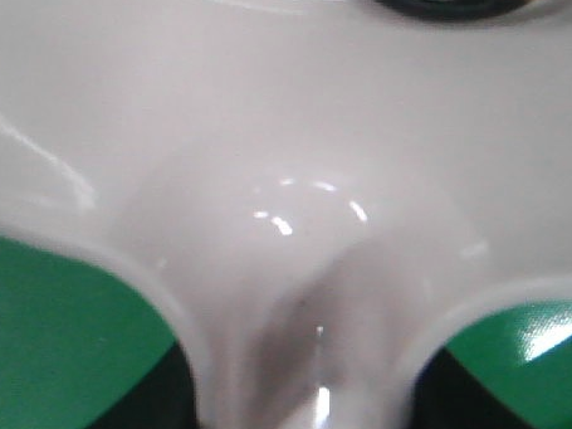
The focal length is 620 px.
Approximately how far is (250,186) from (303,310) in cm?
2.7

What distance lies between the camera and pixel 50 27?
0.398ft

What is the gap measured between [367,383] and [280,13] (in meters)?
0.079

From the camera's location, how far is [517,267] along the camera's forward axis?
0.397ft

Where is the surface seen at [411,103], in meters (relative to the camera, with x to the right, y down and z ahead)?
(0.026, -0.023, 0.125)

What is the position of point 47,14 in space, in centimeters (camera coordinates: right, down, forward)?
(-4.6, -3.9, 12.2)

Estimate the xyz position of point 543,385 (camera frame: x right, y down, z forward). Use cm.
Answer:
(8.8, 5.8, 21.3)

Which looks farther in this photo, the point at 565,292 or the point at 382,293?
the point at 565,292

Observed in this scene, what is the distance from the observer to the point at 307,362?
109mm

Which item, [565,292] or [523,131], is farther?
[565,292]

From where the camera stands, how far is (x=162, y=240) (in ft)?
0.417

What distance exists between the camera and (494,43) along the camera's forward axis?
12.5 centimetres

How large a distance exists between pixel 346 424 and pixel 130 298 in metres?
0.128

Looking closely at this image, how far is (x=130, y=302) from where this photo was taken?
0.212 metres

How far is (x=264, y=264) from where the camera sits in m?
0.118

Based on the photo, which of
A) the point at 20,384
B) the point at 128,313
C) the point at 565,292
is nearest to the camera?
the point at 565,292

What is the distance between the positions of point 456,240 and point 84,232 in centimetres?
7.6

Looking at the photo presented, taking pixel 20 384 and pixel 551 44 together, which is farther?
pixel 20 384

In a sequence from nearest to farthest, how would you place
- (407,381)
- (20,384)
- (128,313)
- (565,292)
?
(407,381)
(565,292)
(128,313)
(20,384)

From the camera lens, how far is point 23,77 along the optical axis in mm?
114

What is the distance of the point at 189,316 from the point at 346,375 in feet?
0.112

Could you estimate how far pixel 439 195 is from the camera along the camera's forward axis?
4.65 inches
